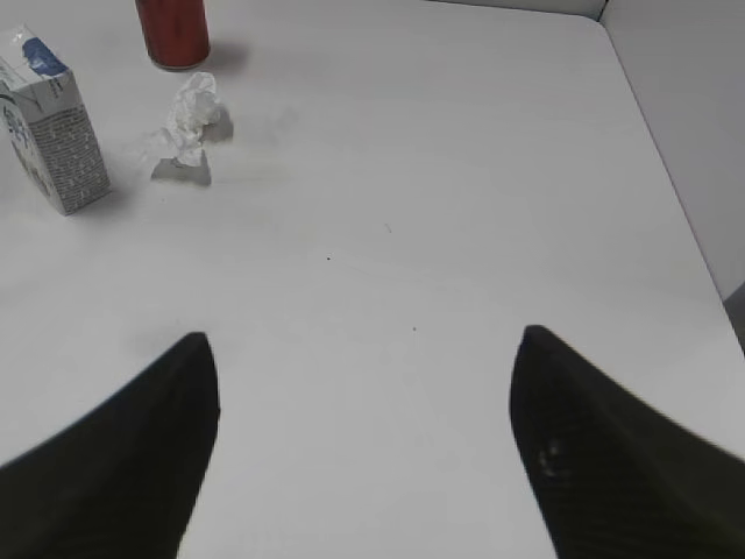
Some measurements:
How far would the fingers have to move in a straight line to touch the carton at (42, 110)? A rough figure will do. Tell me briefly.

The distance from the fingertips to the carton at (42, 110) is 32 centimeters.

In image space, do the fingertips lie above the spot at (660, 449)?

Yes.

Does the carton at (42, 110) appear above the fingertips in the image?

Yes.

